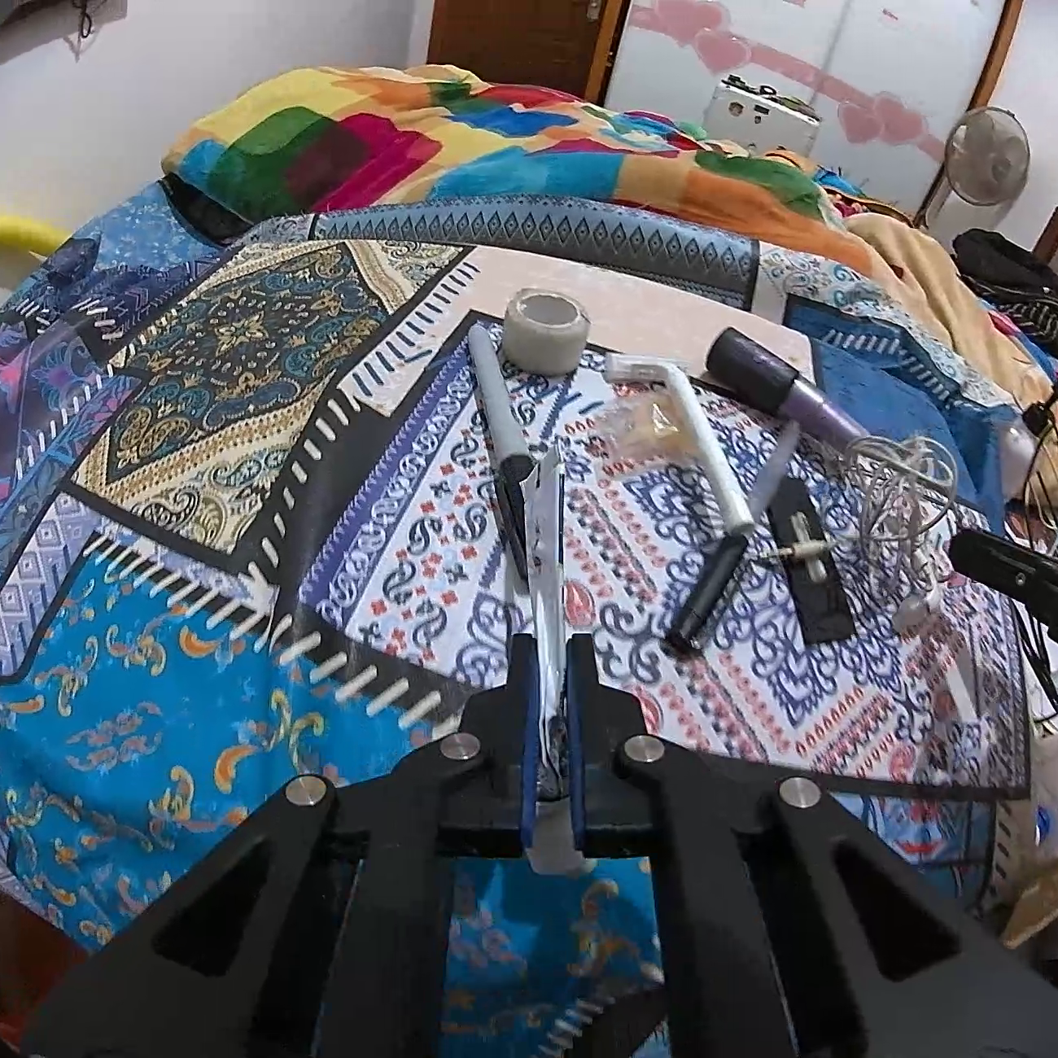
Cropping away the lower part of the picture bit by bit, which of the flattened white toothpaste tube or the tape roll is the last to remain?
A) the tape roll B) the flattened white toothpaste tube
A
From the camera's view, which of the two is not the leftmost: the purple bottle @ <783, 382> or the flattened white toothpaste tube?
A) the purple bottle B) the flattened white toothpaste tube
A
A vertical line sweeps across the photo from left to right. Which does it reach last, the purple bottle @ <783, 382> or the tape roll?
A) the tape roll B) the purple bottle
B
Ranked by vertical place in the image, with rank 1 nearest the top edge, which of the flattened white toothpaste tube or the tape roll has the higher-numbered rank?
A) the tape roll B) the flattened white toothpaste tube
B
